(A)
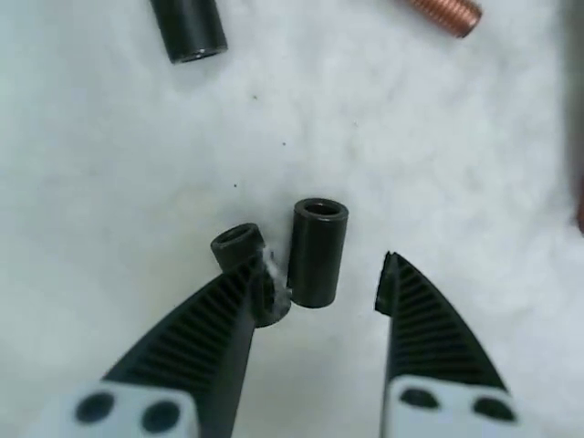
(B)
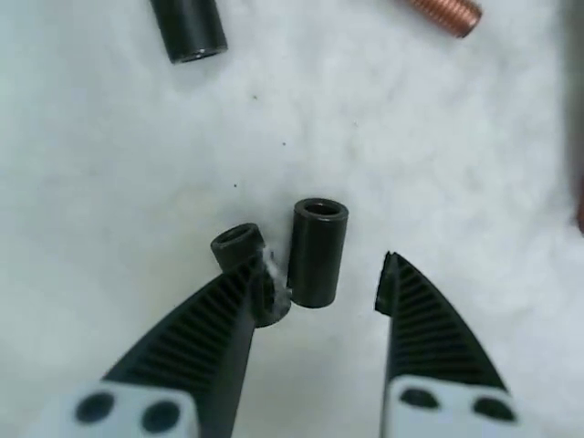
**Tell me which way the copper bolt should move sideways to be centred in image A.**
Left.

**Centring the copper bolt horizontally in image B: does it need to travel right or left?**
Left.

